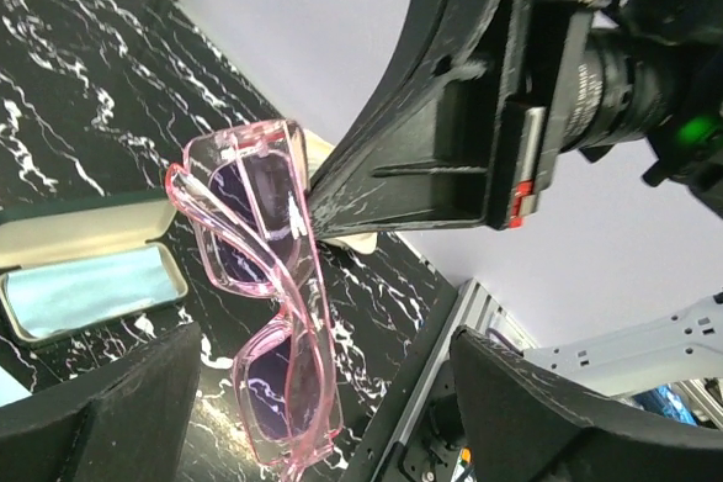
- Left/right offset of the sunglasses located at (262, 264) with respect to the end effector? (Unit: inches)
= left: 0.9
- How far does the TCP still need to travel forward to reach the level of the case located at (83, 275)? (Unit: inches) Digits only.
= 8.0
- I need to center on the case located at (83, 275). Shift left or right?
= left
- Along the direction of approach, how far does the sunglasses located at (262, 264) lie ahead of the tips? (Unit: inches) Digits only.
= 1.3
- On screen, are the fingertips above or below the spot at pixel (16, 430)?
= above
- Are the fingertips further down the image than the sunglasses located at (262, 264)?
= yes
